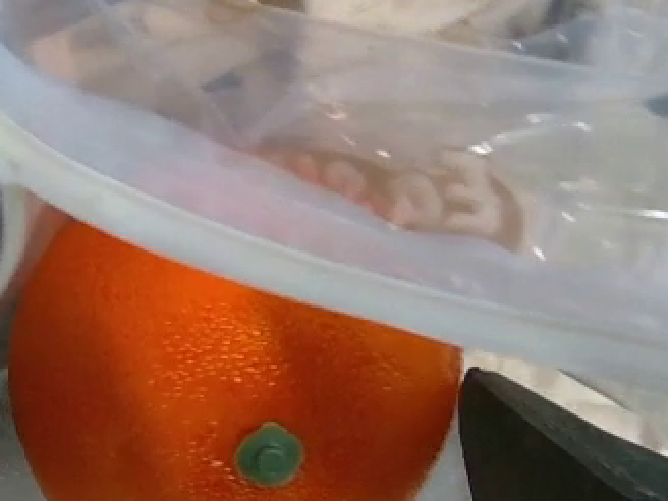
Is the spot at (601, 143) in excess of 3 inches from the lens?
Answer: Yes.
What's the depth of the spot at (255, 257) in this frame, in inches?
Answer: 4.6
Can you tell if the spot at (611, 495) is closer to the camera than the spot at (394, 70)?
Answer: Yes.
